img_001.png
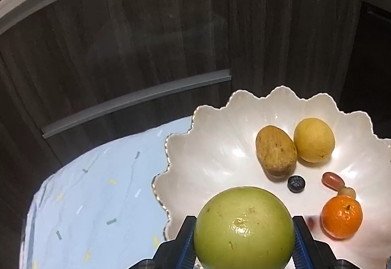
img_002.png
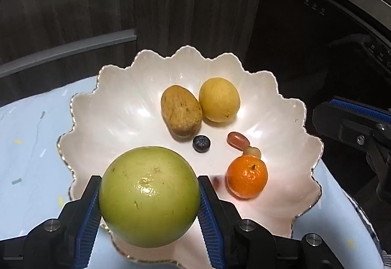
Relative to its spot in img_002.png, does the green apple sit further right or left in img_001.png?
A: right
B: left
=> A
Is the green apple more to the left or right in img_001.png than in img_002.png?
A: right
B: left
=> A
